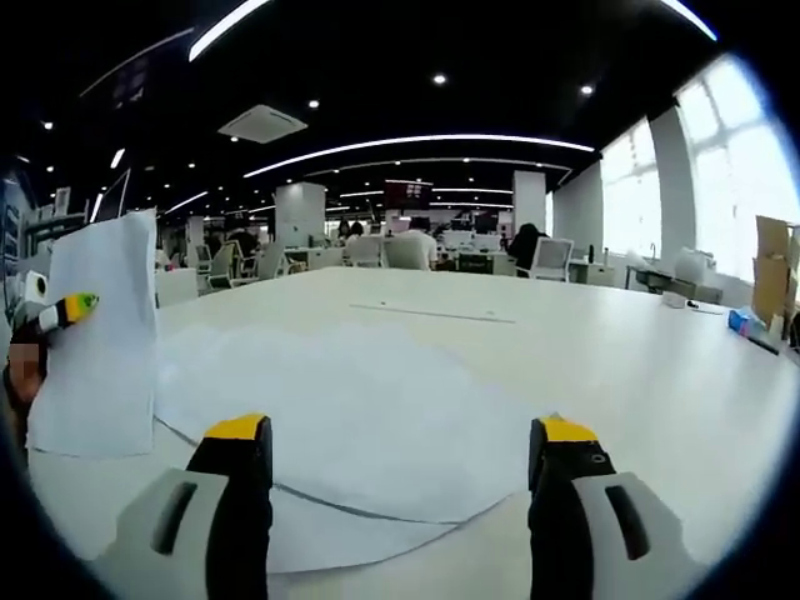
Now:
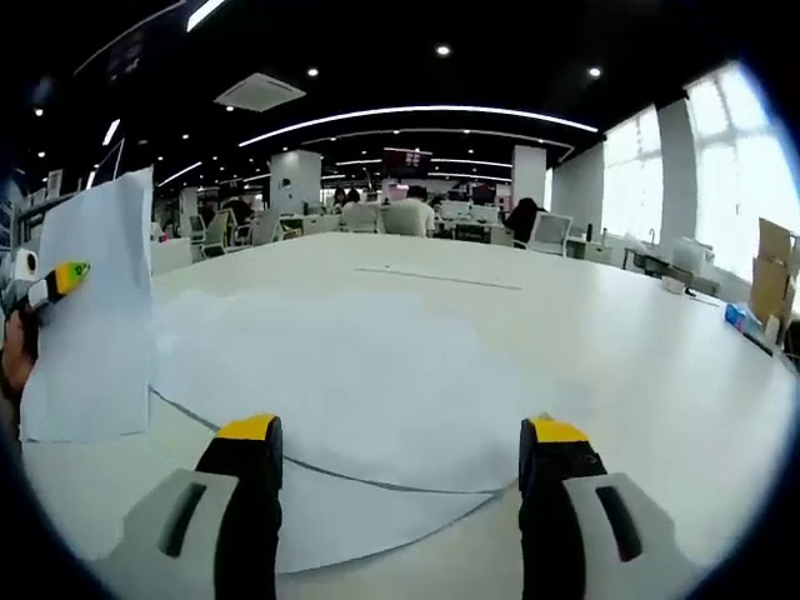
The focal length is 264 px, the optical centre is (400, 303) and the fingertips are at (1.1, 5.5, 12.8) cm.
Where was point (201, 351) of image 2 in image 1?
[203, 386]
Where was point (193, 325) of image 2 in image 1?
[195, 358]
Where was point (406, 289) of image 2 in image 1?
[401, 328]
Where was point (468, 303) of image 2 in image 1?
[461, 340]
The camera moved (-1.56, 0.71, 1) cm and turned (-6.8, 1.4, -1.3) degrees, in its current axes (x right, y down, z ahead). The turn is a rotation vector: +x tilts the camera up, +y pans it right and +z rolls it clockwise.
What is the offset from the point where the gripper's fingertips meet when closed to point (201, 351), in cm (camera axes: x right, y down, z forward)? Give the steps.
Same point in image 1: (203, 386)
Lens distortion: too large to triangulate
Depth ~ 18.1 cm
Right of the camera ~ -17.5 cm
Down from the camera ~ 4.3 cm
From the fingertips = (right, down, depth) - fingertips = (-17.5, 4.3, 18.1) - (1.1, 5.5, 12.8) = (-18.6, -1.2, 5.3) cm
If I closed now, would that point be between the fingertips? no
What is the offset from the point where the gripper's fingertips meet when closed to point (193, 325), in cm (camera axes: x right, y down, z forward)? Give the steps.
Same point in image 1: (195, 358)
Lens distortion: too large to triangulate
Depth ~ 22.4 cm
Right of the camera ~ -22.9 cm
Down from the camera ~ 2.5 cm
From the fingertips = (right, down, depth) - fingertips = (-22.9, 2.5, 22.4) - (1.1, 5.5, 12.8) = (-24.0, -3.0, 9.6) cm
If I closed now, would that point be between the fingertips? no
